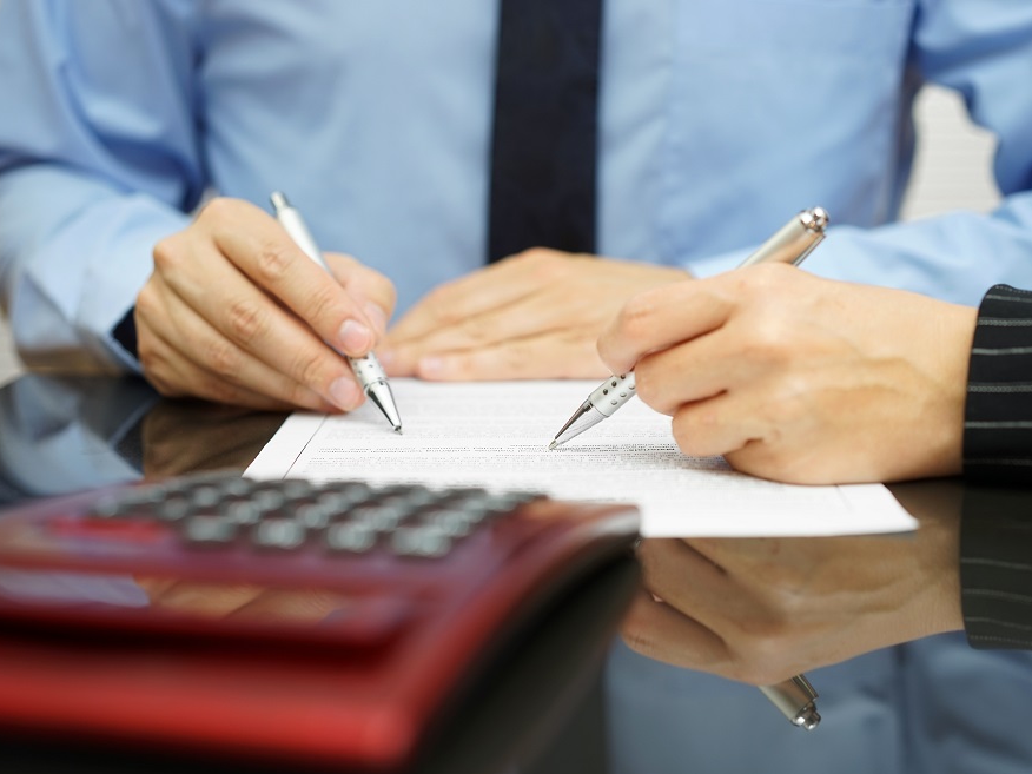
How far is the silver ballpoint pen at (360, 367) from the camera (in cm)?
70.5
